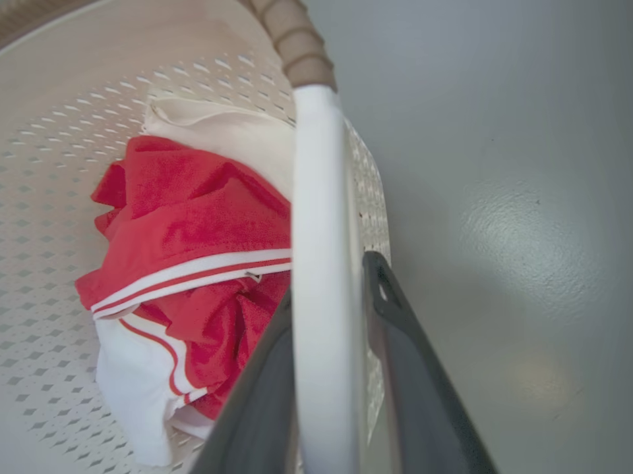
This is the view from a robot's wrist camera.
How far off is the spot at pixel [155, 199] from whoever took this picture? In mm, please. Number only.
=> 177
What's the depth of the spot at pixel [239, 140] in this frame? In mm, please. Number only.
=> 188
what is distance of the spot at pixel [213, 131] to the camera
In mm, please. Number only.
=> 189
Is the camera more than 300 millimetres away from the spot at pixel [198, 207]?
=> Nope.
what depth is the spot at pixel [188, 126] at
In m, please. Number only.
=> 0.188
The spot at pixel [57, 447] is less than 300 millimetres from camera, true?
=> Yep.
